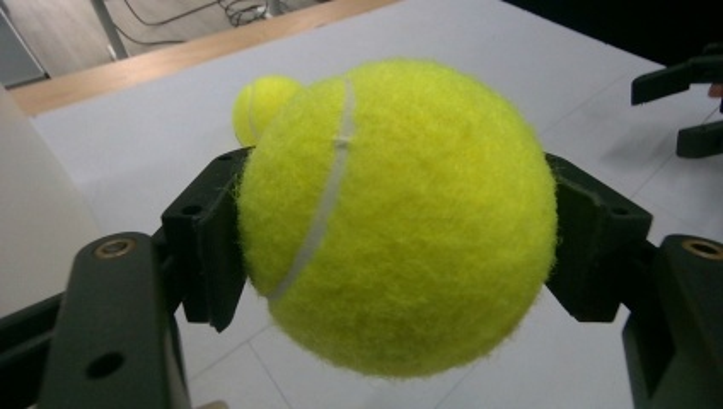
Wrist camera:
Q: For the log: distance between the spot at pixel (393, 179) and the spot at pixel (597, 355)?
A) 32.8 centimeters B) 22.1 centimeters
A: B) 22.1 centimeters
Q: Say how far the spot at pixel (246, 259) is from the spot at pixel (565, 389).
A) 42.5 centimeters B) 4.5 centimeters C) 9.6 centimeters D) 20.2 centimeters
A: D) 20.2 centimeters
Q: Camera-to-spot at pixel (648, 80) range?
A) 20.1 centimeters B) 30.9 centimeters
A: B) 30.9 centimeters
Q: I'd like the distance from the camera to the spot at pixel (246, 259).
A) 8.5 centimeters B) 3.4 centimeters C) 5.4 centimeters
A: A) 8.5 centimeters
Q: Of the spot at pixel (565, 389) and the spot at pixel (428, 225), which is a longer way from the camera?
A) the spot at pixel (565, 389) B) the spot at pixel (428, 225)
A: A) the spot at pixel (565, 389)
